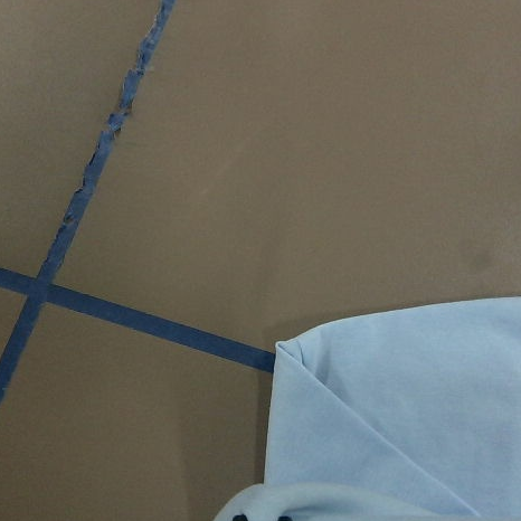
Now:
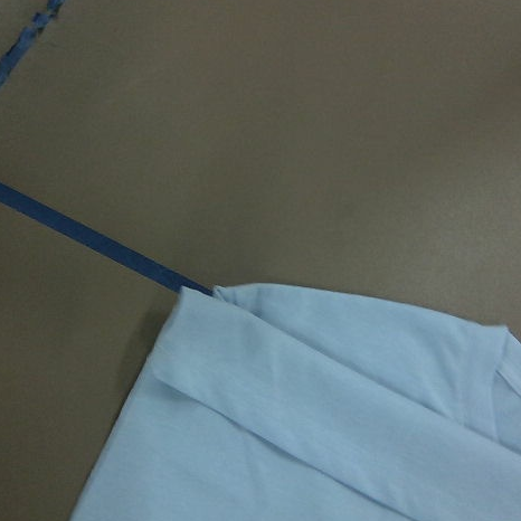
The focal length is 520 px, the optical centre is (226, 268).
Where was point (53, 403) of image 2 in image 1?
out of view
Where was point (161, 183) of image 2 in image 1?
[276, 269]
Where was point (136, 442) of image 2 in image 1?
out of view
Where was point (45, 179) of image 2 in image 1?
[155, 289]
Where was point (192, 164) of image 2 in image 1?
[305, 242]
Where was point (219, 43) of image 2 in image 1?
[302, 104]
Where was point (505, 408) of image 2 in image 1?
out of view
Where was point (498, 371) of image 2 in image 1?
out of view
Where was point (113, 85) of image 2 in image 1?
[203, 174]
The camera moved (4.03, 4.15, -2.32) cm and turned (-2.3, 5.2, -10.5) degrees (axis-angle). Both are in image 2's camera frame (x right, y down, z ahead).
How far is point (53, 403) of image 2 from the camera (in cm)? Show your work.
In image 1: out of view, so can't triangulate
Estimated depth ≈ 26.6 cm
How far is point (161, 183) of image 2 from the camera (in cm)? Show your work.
In image 1: (276, 269)
Lens distortion: small
With the camera's turn undone = (276, 269) rotated by (2.3, -5.2, 10.5) degrees = (230, 253)
Disparity in y = 253 − 183 = 70 px
Pixels from centre = 253 − 268 = -15 px
Depth = (focal length × move down − pixels from centre × move ahead) ÷ disparity = (520 × 4.15 − (-15) × (-2.32)) ÷ 70 = (2158 − 34.8) ÷ 70 = 2123.2 ÷ 70 = 30.3 cm
